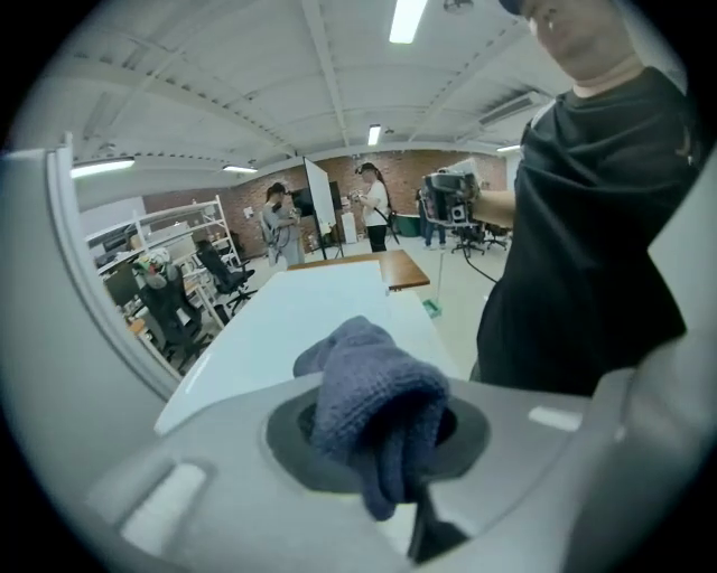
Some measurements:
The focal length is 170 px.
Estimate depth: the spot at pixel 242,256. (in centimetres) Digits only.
456
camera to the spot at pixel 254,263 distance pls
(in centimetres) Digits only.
411
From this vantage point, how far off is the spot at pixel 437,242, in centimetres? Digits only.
363
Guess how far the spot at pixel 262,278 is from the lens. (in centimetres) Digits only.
313
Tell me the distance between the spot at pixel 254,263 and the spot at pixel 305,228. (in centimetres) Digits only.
169
